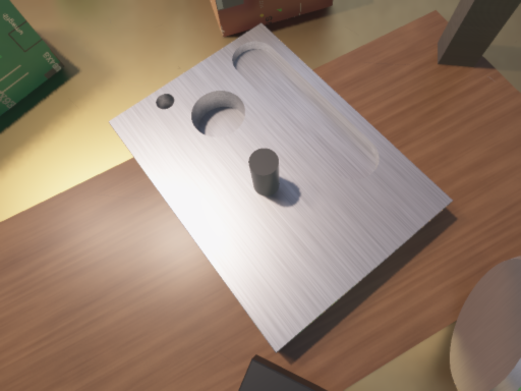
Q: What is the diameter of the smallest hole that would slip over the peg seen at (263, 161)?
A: 1.9 centimeters
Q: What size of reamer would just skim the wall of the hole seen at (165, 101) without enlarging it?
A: 1.5 centimeters
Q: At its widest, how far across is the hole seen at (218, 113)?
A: 4.2 centimeters
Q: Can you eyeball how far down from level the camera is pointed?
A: 69°
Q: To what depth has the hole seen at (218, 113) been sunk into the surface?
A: 2.2 centimeters
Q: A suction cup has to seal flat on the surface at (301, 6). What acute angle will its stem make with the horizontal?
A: 0°
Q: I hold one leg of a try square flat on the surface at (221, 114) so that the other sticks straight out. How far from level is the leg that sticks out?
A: 90°
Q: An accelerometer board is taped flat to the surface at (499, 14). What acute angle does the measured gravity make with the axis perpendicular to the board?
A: 90°
